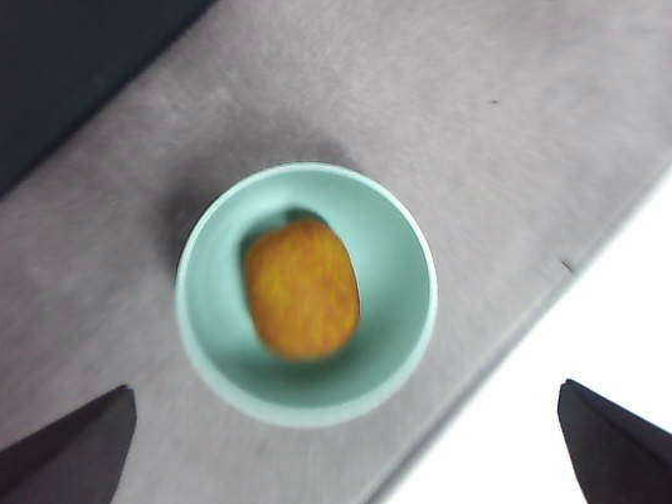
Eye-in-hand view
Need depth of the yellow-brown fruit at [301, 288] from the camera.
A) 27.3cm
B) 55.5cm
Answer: A
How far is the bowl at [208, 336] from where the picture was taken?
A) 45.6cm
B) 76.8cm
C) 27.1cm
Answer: C
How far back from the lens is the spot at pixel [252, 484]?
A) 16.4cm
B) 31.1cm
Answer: B
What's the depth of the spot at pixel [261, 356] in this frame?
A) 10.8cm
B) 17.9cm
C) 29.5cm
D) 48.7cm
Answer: C
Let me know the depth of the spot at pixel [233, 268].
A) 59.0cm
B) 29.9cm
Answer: B
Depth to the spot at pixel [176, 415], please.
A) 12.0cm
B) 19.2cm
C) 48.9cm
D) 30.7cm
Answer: D
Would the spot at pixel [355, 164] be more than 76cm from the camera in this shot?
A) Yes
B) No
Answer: B
